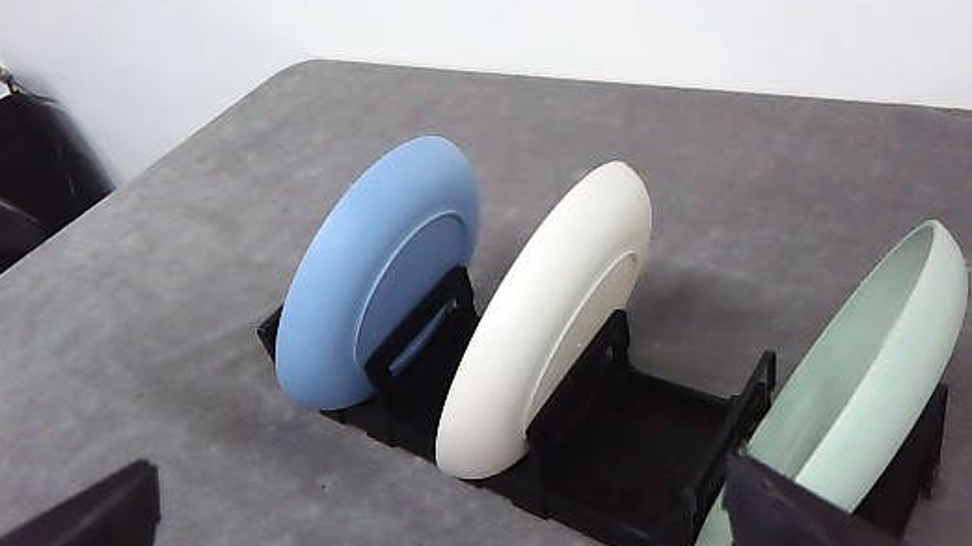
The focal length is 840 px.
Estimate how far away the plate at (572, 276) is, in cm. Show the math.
Physical size ≈ 18.7 cm
Edges: (443, 470), (640, 177)
Size in the image = √((640 − 443)² + (470 − 177)²) = 353 px
Depth = focal length × physical size ÷ size in the image = 840 × 18.7 ÷ 353 = 44.5 cm
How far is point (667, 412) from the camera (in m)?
0.532
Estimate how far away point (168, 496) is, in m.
0.602
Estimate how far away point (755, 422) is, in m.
0.484
